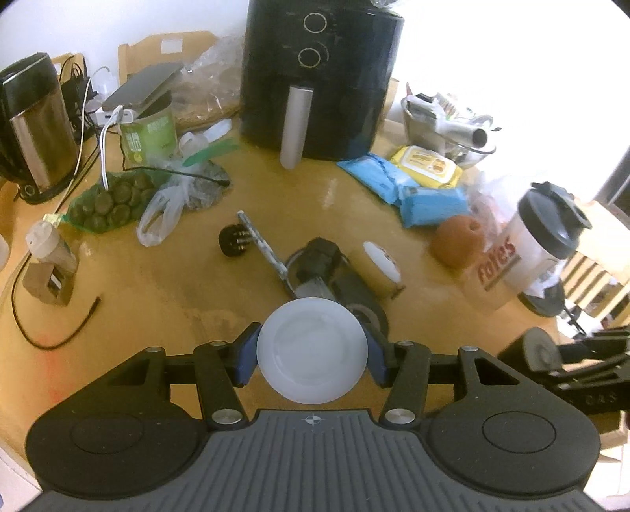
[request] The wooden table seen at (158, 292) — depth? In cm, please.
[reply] 31.1 centimeters
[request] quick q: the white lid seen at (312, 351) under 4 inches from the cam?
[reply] no
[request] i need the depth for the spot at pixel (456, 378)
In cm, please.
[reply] 8.4 centimeters
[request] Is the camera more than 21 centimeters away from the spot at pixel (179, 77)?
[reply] yes
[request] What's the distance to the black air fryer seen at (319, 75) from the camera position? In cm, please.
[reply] 35.8 centimeters
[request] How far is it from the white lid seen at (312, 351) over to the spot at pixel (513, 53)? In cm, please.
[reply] 79.5 centimeters
